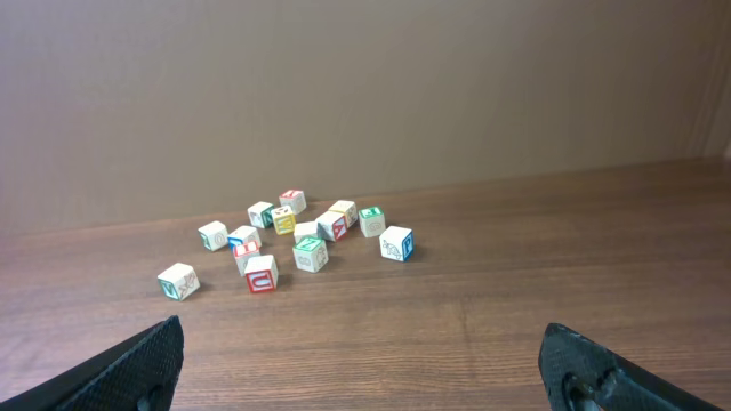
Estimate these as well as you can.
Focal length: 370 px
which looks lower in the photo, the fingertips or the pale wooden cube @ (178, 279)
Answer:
the fingertips
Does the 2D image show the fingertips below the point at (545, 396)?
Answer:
no
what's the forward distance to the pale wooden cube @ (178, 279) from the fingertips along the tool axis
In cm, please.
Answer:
roughly 28.4 cm
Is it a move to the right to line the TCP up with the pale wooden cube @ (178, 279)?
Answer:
no
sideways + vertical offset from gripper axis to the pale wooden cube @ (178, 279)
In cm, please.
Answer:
21.7 cm to the left / 18.9 cm down
